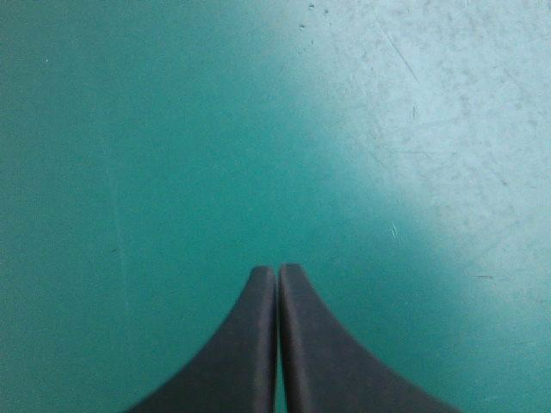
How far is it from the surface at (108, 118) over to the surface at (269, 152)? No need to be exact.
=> 12 cm
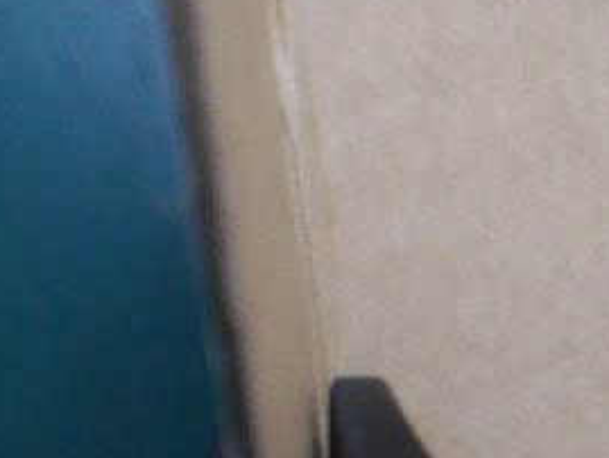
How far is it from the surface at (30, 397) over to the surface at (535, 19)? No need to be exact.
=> 13 cm
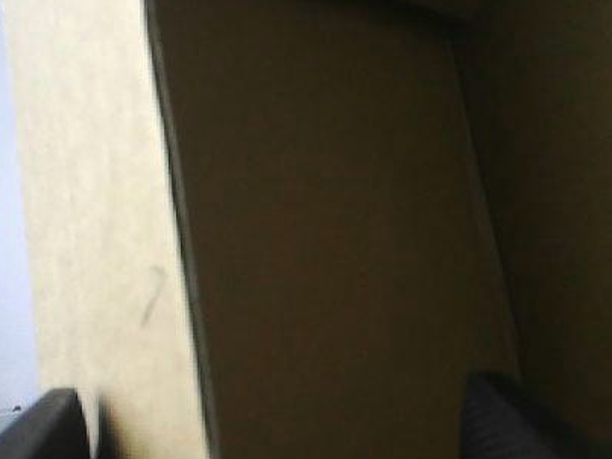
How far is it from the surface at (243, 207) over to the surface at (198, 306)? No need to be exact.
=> 2 cm
